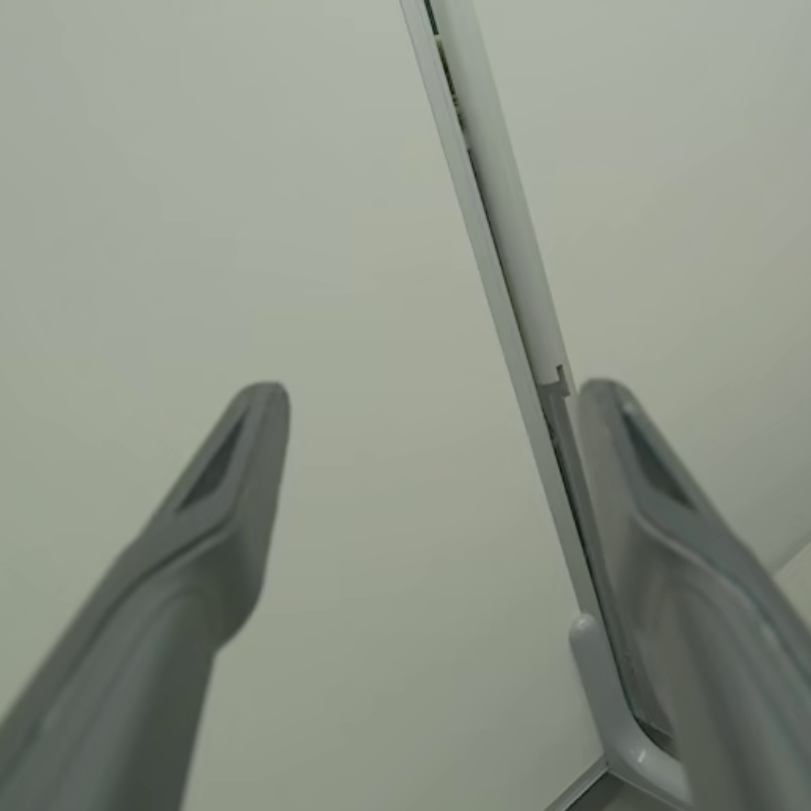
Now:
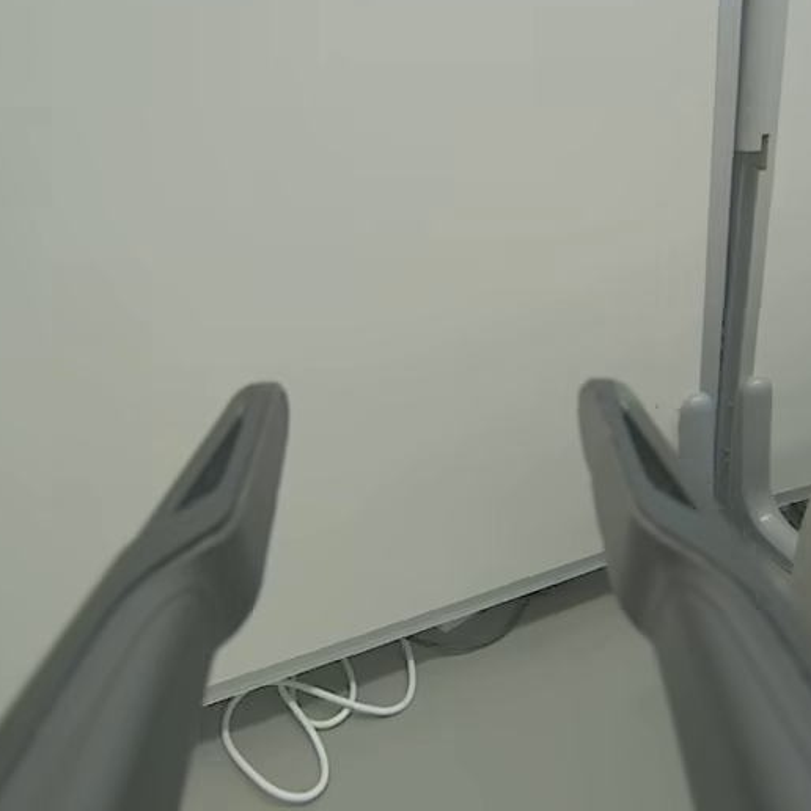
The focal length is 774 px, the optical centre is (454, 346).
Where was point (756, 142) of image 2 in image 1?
[553, 374]
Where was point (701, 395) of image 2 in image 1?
[585, 616]
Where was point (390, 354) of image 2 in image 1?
[257, 691]
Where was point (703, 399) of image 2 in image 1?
[587, 621]
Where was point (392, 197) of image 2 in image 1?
hidden
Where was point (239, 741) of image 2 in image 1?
out of view
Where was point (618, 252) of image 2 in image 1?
[461, 510]
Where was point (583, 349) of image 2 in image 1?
[455, 613]
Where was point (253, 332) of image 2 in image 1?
hidden
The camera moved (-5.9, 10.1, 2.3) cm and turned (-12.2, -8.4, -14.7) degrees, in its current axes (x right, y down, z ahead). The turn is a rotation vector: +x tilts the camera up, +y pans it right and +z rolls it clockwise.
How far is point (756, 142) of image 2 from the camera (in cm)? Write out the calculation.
In image 1: (553, 374)
Lens distortion: small
Corrected for the turn = (553, 374) rotated by (12.2, 8.4, 14.7) degrees = (683, 248)
Shift in y = 248 − 142 = 106 px
Pixels from centre = 248 − 346 = -98 px
Depth = (focal length × move down − pixels from centre × move ahead) / shift = (774 × 10.1 − (-98) × 2.3) / 106 = (7817.4 − (-225.4)) / 106 = 8042.8 / 106 = 75.9 cm
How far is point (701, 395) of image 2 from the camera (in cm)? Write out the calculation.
In image 1: (585, 616)
Lens distortion: small
Corrected for the turn = (585, 616) rotated by (12.2, 8.4, 14.7) degrees = (643, 486)
Shift in y = 486 − 395 = 91 px
Pixels from centre = 486 − 346 = 140 px
Depth = (focal length × move down − pixels from centre × move ahead) / shift = (774 × 10.1 − 140 × 2.3) / 91 = (7817.4 − 322) / 91 = 7495.4 / 91 = 82.4 cm
